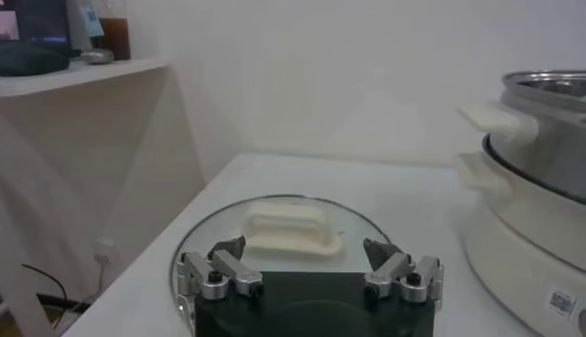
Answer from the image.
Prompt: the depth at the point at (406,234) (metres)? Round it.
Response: ~0.44 m.

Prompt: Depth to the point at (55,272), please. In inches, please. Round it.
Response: ~43 in.

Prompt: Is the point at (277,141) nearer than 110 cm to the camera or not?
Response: Yes.

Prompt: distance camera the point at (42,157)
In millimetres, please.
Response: ~869 mm.

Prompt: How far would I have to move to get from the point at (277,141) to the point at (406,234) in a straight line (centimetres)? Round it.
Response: ~37 cm.

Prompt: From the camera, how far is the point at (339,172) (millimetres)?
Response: ~614 mm.

